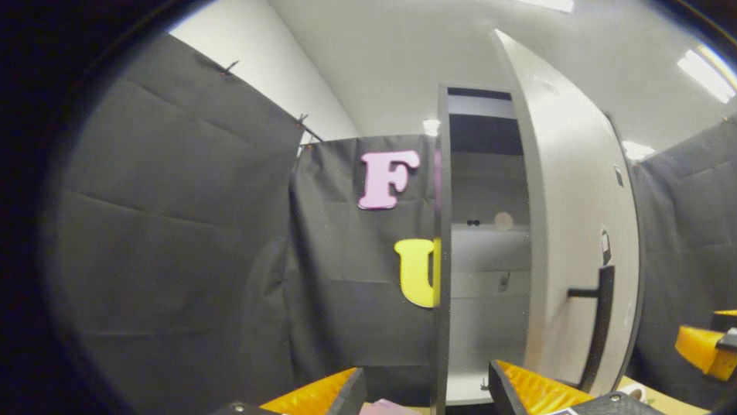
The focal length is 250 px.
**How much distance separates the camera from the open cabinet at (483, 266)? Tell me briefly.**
The open cabinet at (483, 266) sits about 22.6 inches away.

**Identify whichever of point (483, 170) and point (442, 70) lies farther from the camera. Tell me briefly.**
That would be point (442, 70).

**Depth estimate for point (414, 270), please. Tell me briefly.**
Depth: 37.9 inches.

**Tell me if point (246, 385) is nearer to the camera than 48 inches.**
Yes

